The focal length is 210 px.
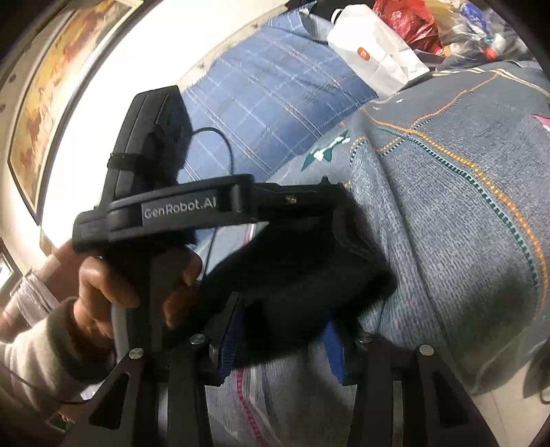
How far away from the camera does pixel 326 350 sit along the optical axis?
3.71 inches

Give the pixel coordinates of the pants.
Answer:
(303, 271)

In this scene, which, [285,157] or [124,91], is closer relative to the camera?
[285,157]

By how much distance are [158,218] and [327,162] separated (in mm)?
205

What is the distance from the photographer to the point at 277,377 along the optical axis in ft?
0.347

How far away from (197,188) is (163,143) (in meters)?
0.082

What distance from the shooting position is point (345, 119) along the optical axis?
1.387ft

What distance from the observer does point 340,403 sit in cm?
7.5

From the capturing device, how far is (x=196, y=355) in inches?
2.75

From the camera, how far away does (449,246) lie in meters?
0.075

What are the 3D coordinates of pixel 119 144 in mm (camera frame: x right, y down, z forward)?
(-101, -64, 99)

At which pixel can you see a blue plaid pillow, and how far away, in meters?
(275,113), 0.464 meters

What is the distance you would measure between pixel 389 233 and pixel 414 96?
0.247 m

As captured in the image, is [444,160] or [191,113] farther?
[191,113]

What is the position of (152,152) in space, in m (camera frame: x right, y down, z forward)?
(-0.084, -0.061, 0.116)

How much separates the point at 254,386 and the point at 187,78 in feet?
3.063

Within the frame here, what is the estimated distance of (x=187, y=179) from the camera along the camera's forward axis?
0.568 metres

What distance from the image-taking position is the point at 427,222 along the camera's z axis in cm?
9.1

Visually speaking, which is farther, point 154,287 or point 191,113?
point 191,113
